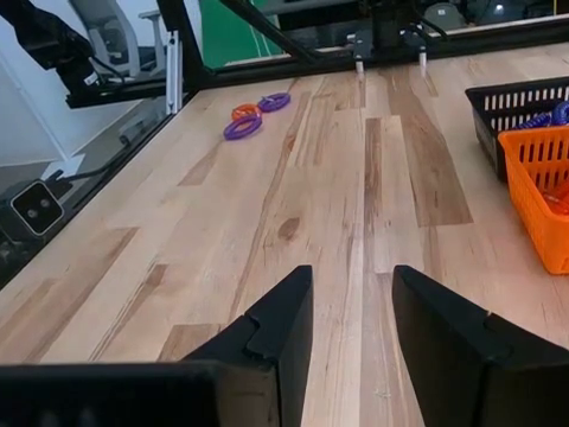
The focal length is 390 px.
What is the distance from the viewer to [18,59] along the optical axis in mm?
1822

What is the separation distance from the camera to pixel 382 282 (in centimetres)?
26.5

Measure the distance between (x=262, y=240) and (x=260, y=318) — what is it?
261 mm

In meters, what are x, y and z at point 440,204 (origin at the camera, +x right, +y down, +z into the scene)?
(0.134, -0.008, 0.319)

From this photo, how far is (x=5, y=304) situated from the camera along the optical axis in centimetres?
34.3

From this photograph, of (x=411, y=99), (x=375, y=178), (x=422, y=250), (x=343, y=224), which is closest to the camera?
(x=422, y=250)

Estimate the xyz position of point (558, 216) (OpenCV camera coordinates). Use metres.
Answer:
(0.154, 0.002, 0.201)

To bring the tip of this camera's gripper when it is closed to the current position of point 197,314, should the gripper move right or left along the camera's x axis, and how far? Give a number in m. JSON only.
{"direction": "left", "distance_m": 0.082}

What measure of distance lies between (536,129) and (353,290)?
0.599 feet

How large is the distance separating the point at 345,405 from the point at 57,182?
404mm

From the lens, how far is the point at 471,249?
270 mm

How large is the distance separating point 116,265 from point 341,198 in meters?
0.209

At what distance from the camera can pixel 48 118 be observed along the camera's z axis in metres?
1.939

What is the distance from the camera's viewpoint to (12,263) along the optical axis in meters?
0.392

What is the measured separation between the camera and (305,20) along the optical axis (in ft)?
3.312

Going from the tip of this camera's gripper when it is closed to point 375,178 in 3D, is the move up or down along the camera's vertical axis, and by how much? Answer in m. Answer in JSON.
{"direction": "up", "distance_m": 0.053}

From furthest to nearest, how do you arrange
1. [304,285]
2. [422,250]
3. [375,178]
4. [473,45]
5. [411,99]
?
[473,45]
[411,99]
[375,178]
[422,250]
[304,285]

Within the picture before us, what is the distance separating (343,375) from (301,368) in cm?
15.1

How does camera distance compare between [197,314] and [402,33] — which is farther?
[402,33]

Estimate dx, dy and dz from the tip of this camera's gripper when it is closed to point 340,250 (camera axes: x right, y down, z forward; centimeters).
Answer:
(2.4, 1.0, 19.4)

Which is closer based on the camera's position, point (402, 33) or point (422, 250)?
point (422, 250)

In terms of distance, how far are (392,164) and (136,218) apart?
10.56 inches

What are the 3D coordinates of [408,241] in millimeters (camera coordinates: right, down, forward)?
(96, 22, 292)

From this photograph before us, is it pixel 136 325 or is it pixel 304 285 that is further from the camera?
pixel 136 325

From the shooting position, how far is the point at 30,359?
284mm

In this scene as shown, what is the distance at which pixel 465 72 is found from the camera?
1.807 feet

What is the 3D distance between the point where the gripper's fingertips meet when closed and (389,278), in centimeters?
17.1
